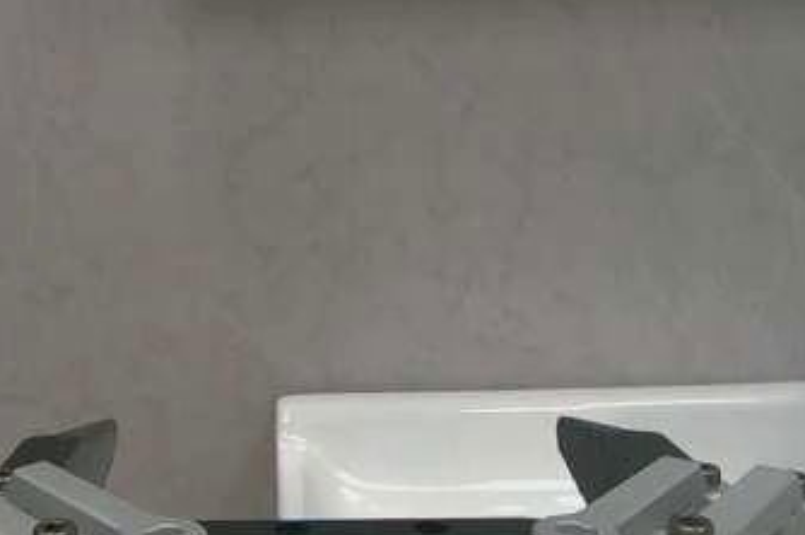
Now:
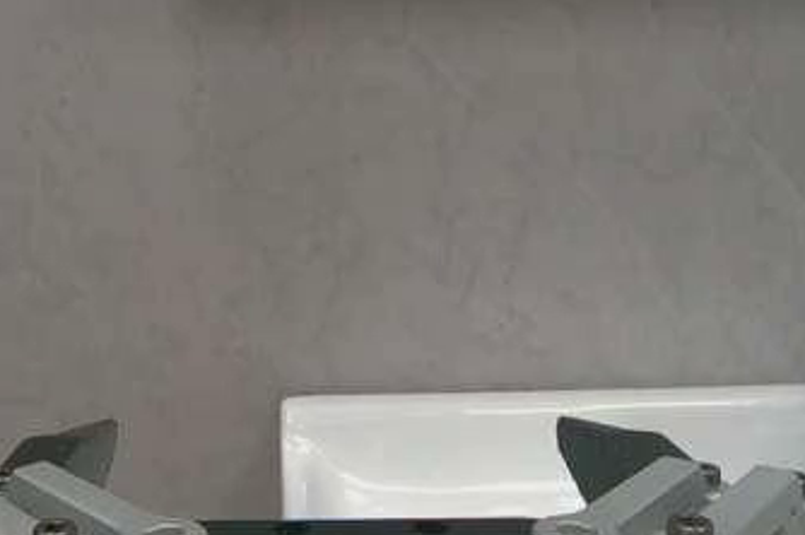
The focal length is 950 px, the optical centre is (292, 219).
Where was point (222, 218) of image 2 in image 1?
[219, 217]
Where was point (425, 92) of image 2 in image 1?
[421, 91]
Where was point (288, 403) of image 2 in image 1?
[283, 402]
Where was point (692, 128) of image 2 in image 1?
[689, 127]
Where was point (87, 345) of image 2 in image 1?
[84, 345]
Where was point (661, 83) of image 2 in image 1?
[657, 81]
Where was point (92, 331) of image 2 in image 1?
[88, 330]
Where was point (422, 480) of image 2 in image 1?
[419, 479]
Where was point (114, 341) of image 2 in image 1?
[110, 340]
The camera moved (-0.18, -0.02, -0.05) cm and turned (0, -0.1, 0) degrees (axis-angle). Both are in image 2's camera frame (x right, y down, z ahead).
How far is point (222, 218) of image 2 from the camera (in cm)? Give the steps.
Same point in image 1: (219, 217)
Lens distortion: small
Without the rotation = (219, 217) rotated by (0, 0.1, 0) degrees = (221, 217)
Shift in x = 221 − 222 = -1 px, too small to triangulate
Depth by eye ≈ 59.4 cm
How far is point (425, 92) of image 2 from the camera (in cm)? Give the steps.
Same point in image 1: (421, 91)
Lens distortion: small
Without the rotation = (421, 91) rotated by (0, 0.1, 0) degrees = (423, 91)
Shift in x = 423 − 425 = -2 px, too small to triangulate
Depth by eye ≈ 57.6 cm
